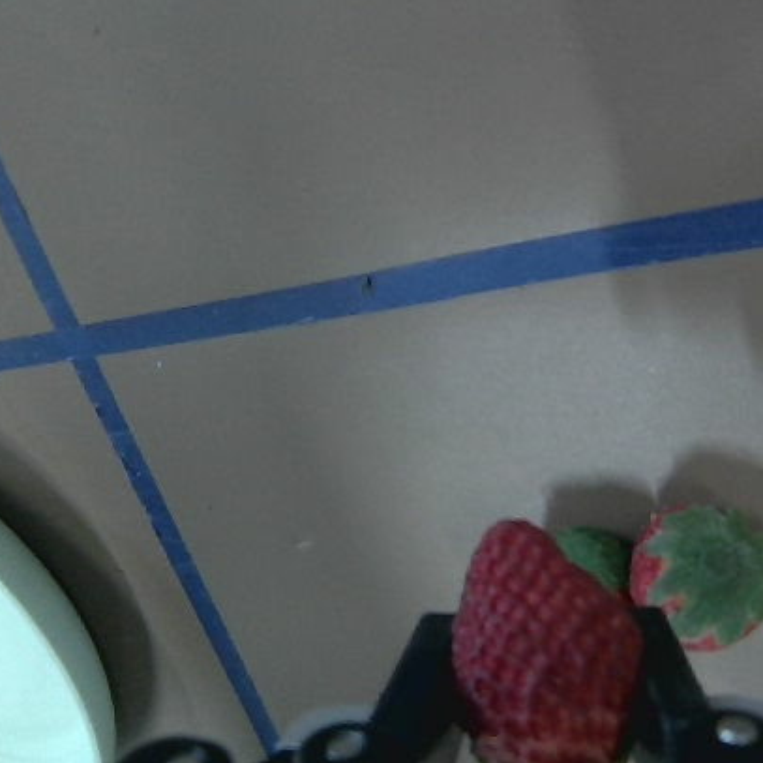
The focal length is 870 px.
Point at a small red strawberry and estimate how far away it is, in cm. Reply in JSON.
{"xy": [548, 649], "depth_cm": 12.7}
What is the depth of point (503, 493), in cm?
22.1
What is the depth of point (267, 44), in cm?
18.9
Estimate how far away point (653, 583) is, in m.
0.19
